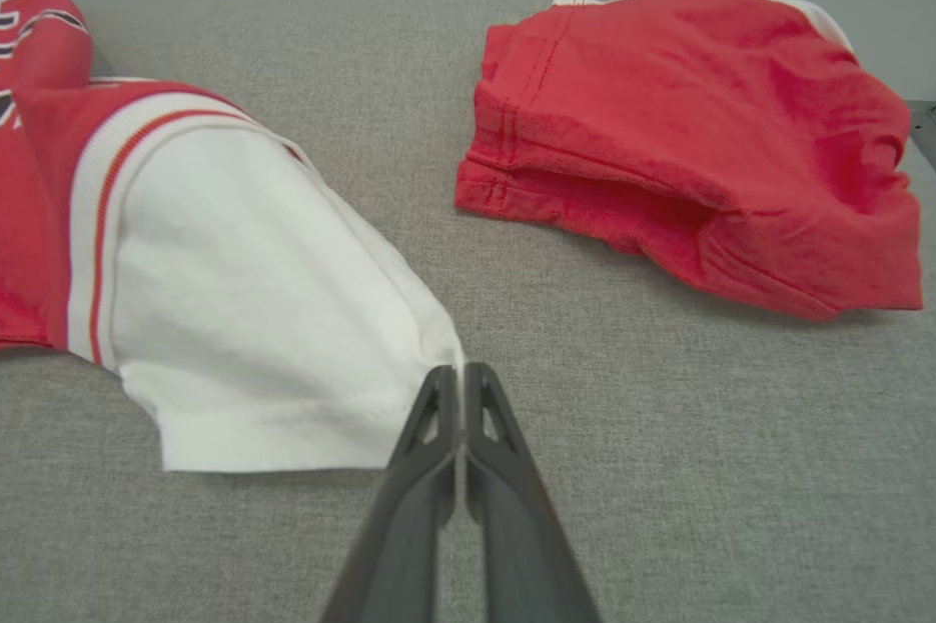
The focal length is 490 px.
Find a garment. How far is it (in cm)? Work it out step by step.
Pixel: (689, 129)
Edges: (478, 87), (907, 183)
Span in pixels = √((907 − 478)² + (183 − 87)²) = 440 px
True span ≈ 15.1 cm
Distance from the camera = focal length × true span ÷ span in pixels = 490 × 15.1 ÷ 440 = 16.8 cm
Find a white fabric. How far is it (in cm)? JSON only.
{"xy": [279, 334], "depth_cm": 11.6}
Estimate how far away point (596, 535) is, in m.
0.135
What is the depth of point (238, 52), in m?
0.258
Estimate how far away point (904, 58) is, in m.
0.663
